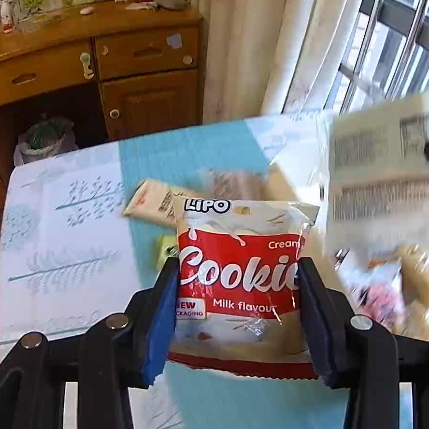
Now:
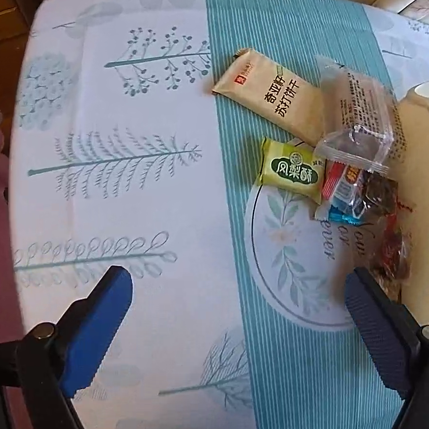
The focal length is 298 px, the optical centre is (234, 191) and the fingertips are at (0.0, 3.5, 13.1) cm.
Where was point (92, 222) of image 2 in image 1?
[49, 308]
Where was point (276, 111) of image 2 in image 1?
[167, 216]
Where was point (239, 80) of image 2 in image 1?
[141, 202]
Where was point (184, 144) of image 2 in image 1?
[108, 251]
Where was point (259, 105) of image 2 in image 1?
[156, 216]
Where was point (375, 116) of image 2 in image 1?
[236, 195]
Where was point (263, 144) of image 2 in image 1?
[160, 241]
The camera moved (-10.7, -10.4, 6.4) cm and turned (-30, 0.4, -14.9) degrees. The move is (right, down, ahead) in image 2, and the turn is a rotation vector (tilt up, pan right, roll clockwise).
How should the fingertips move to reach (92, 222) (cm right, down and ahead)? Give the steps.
Match in image 1: (49, 308)
Lens distortion: too large to triangulate
Estimated depth ≈ 23.3 cm
Right of the camera ≈ -12.1 cm
Down from the camera ≈ 2.7 cm
Offset = (right, down, depth) - fingertips = (-12.1, 2.7, 23.3) - (0.0, 3.5, 13.1) = (-12.1, -0.8, 10.2) cm
Between the fingers? no
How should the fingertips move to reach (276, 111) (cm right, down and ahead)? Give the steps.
Match in image 1: (167, 216)
Lens distortion: small
With the camera's turn undone = (167, 216) rotated by (30, -0.4, 14.9) degrees = (174, 31)
Disparity in x = 174 - 276 = -102 px
Pixels from centre = 174 - 234 = -60 px
Depth = (focal length * move right - pixels from centre * move ahead) / disparity = (298 * (-10.7) - (-60) * 6.4) / (-102) = (-3188.6 - (-384)) / (-102) = -2804.6 / (-102) = 27.5 cm
Right of the camera ≈ 4.0 cm
Down from the camera ≈ -7.6 cm
Offset = (right, down, depth) - fingertips = (4.0, -7.6, 27.5) - (0.0, 3.5, 13.1) = (4.0, -11.1, 14.4) cm
Between the fingers? no
